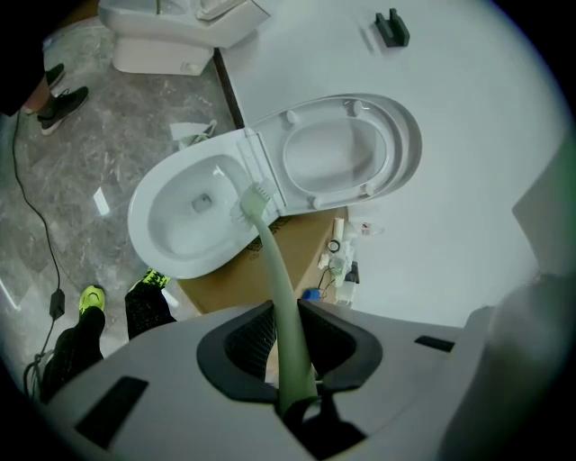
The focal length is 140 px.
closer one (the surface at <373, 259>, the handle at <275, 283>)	The handle at <275, 283>
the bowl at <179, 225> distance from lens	485 mm
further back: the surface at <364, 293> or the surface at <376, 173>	The surface at <364, 293>
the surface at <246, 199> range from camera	259 mm
